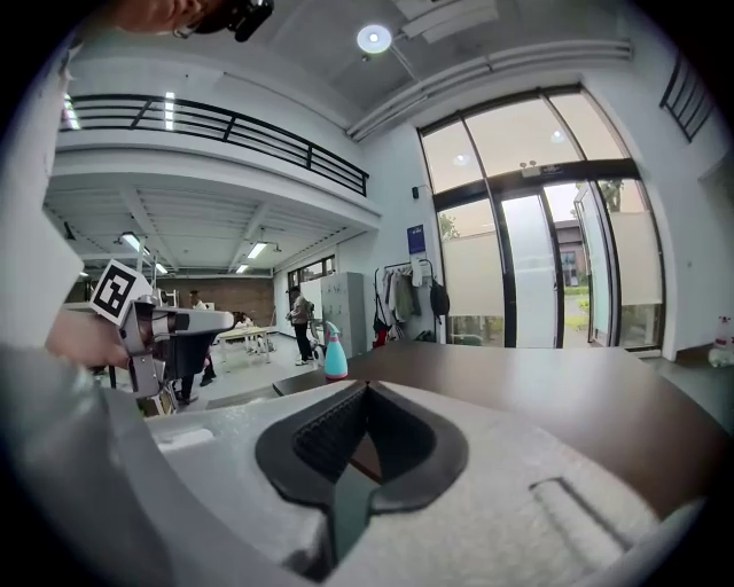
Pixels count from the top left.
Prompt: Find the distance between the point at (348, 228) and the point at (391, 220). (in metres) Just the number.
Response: 1.02

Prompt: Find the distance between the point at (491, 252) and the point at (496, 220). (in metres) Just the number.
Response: 0.46

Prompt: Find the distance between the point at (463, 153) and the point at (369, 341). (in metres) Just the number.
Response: 3.79

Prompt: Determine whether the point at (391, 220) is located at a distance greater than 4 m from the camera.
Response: no

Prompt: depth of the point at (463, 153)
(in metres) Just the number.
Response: 2.18

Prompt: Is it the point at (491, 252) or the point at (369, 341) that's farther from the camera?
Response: point at (369, 341)

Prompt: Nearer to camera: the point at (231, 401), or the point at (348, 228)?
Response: point at (231, 401)

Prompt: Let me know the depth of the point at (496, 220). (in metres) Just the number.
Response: 2.02

